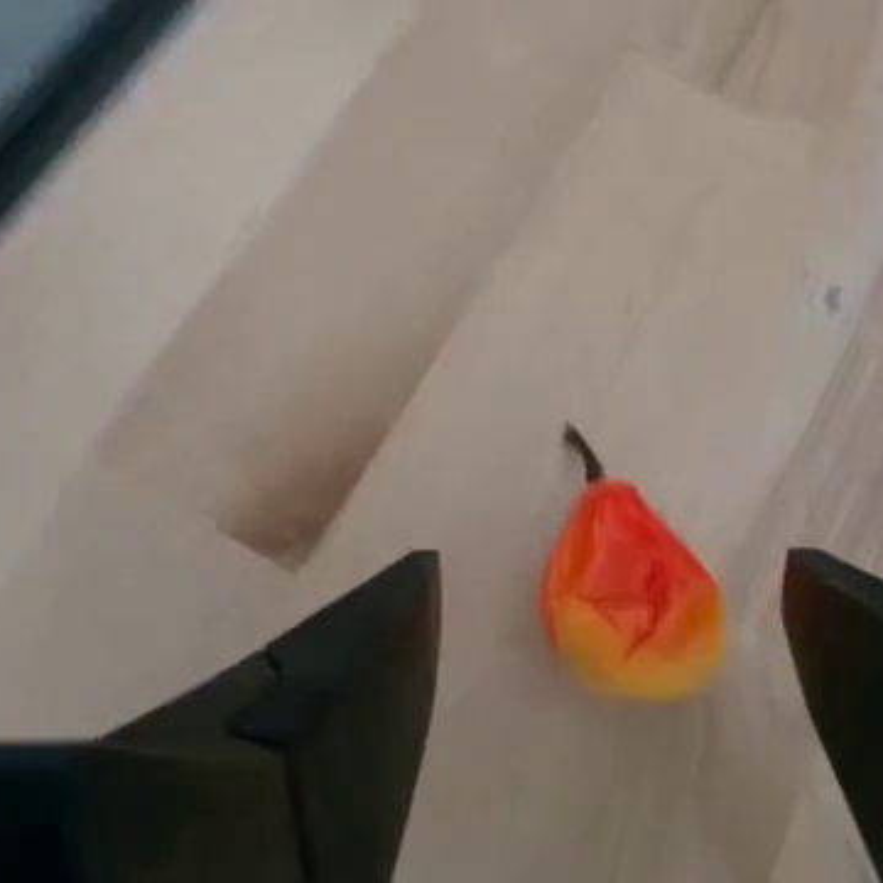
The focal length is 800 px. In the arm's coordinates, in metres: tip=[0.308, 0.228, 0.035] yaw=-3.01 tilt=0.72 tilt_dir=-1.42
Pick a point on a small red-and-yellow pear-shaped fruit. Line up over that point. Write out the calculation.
Small red-and-yellow pear-shaped fruit: pixel (631, 592)
Where the gripper would land: (604, 599)
Error right in the image: about 0.004 m
Error up in the image: about 0.000 m
Image right, in the arm's axes = (cos(yaw), sin(yaw)) = (cos(-3.01), sin(-3.01)) = (-0.991, -0.131)
Image up, in the arm's axes = (-sin(yaw), cos(yaw)) = (0.131, -0.991)
Move = error right * image right + error up * image up = 0.004 * (-0.991, -0.131) + 0.000 * (0.131, -0.991) = (-0.004, -0.001) m
Target = tip + move = (0.308, 0.228) + (-0.004, -0.001) = (0.304, 0.227) m
Length of the move = sqrt((-0.004)^2 + (-0.001)^2) = 0.004 m
Already lined up (within 0.02 m)? 0.004 < 0.02, so yes
